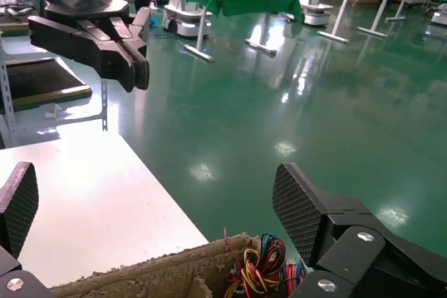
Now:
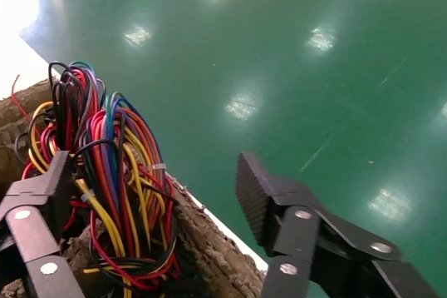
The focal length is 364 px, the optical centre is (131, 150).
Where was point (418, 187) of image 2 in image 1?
out of view
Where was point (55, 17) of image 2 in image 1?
[150, 151]
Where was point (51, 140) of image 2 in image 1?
[256, 270]
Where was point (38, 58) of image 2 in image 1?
[168, 196]
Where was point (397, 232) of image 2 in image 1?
out of view
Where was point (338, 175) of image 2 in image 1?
out of view
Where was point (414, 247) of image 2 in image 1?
out of view
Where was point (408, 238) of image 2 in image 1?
out of view
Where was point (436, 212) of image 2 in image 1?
out of view
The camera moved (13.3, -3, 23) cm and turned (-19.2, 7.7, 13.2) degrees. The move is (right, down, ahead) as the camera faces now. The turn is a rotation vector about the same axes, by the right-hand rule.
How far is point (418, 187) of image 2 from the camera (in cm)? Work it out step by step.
Match in image 1: out of view, so can't triangulate
Depth by eye ≈ 116.9 cm
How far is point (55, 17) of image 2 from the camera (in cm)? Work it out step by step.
Match in image 1: (150, 151)
Lens distortion: small
With the camera's turn undone = (150, 151) rotated by (19.2, -7.7, -13.2) degrees = (86, 26)
Shift in x = 86 - 55 = 31 px
Pixels from centre = 86 - 131 = -45 px
Depth = (focal length × move right - pixels from centre × move ahead) / shift = (364 × 13.3 - (-45) × 23) / 31 = (4841.2 - (-1035)) / 31 = 5876.2 / 31 = 189.6 cm
